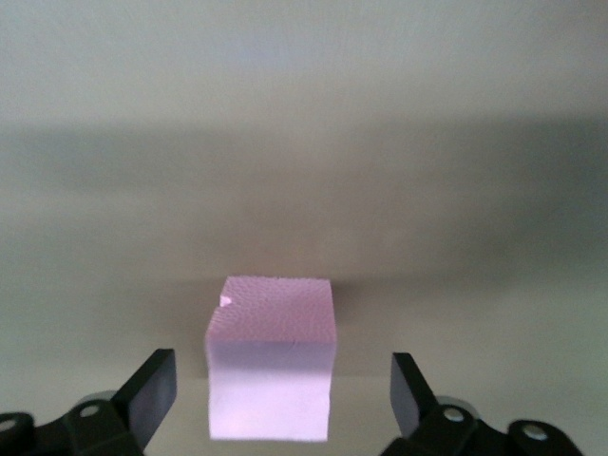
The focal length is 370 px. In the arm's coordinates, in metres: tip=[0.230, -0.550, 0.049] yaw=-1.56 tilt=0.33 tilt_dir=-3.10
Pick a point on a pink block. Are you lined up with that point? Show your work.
Pink block: pixel (273, 366)
Going straight down, the gripper lands at: (284, 364)
Error right in the image ≈ -0.005 m
Error up in the image ≈ 0.000 m
Image right, in the arm's axes = (cos(yaw), sin(yaw)) = (cos(-1.56), sin(-1.56)) = (0.011, -1.000)
Image up, in the arm's axes = (-sin(yaw), cos(yaw)) = (1.000, 0.011)
Move = error right × image right + error up × image up = -0.005 × (0.011, -1.000) + 0.000 × (1.000, 0.011) = (0.000, 0.005) m
New position = tip + move = (0.230, -0.550) + (0.000, 0.005) = (0.230, -0.545) m
Distance to move = √(0.000² + 0.005²) = 0.005 m
Lined up (within 0.02 m)? 0.005 < 0.02, so yes
